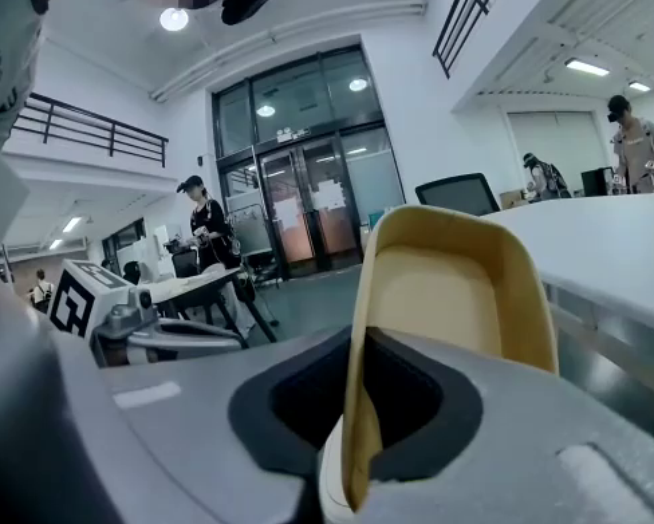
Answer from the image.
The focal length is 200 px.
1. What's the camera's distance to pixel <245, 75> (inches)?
120.7 in.
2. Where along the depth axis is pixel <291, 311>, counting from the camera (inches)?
94.5 in.
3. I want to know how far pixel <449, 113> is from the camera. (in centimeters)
239.9 cm.
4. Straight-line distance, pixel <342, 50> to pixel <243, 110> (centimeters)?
240.0 cm.
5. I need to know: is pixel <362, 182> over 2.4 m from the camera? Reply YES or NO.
YES.
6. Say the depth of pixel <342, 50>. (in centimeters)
272.5 cm.
